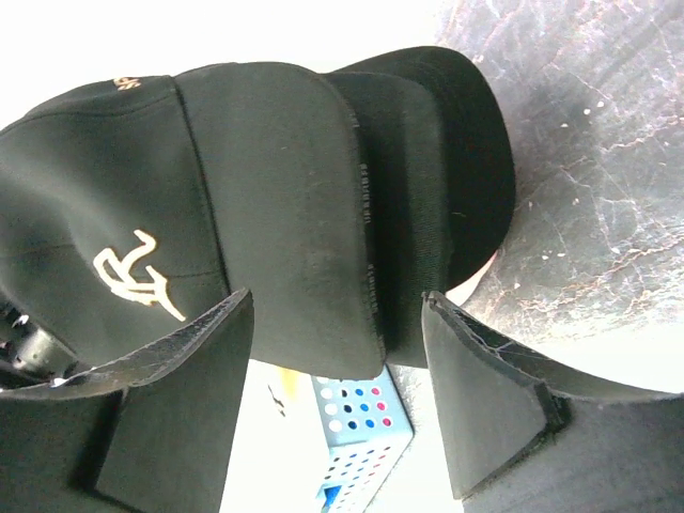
[request] Distance from camera: which is greater, point (440, 302) or point (67, 149)? Reply in plain English.
[reply] Looking at point (440, 302) and point (67, 149), the one further back is point (67, 149).
[request] Distance from camera: which is greater, point (426, 377) or point (658, 496)? Reply in plain English.
[reply] Looking at point (426, 377) and point (658, 496), the one further back is point (426, 377).
[request] Distance from camera: which is greater, point (127, 27) or point (329, 260)? Reply in plain English.
[reply] Looking at point (127, 27) and point (329, 260), the one further back is point (127, 27).
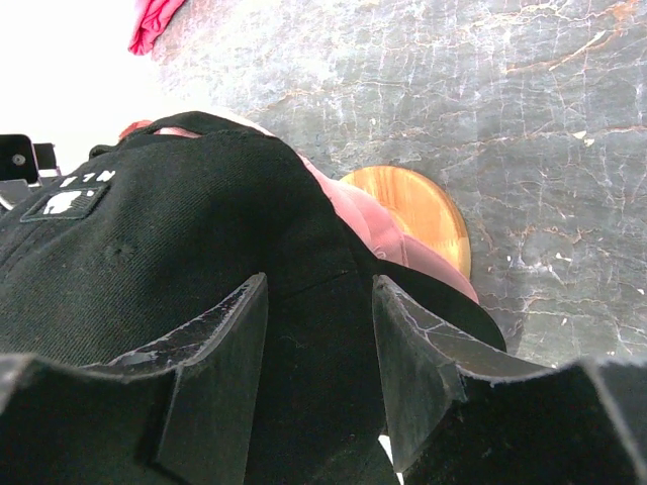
[request] Distance from camera: which is greater, point (64, 323) or point (77, 209)? Reply in plain English.
[reply] Looking at point (64, 323) and point (77, 209), the one further back is point (77, 209).
[request] Distance from camera: which is greater, point (78, 340) or point (445, 29)? Reply in plain English.
[reply] Looking at point (78, 340) and point (445, 29), the one further back is point (445, 29).
[request] Distance from camera: which is greater, point (48, 348) or point (477, 279)? Reply in plain English.
[reply] Looking at point (48, 348) and point (477, 279), the one further back is point (477, 279).
